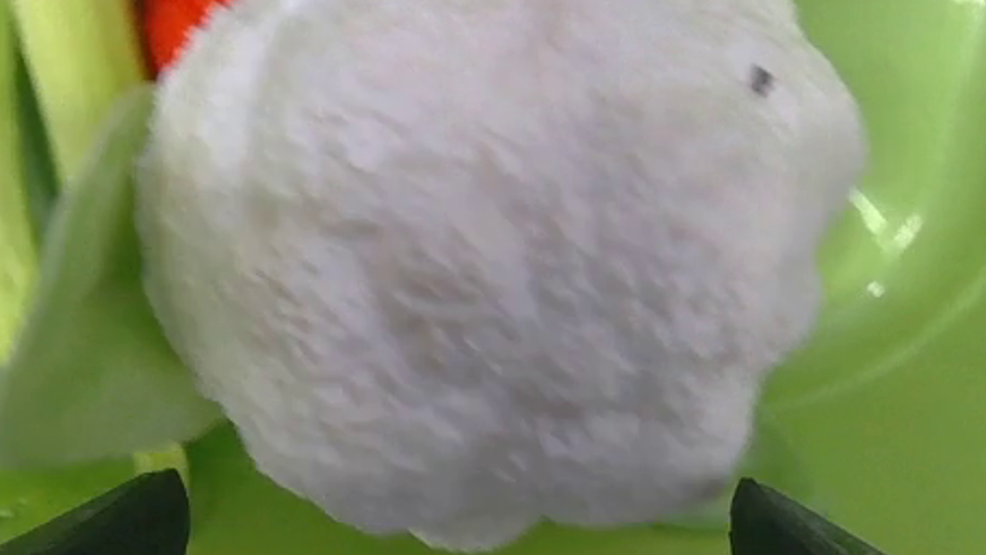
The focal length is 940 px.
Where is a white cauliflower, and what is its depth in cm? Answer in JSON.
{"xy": [501, 161], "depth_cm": 11.9}
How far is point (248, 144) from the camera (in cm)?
12.5
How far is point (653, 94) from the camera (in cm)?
11.9
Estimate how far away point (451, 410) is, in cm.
13.4
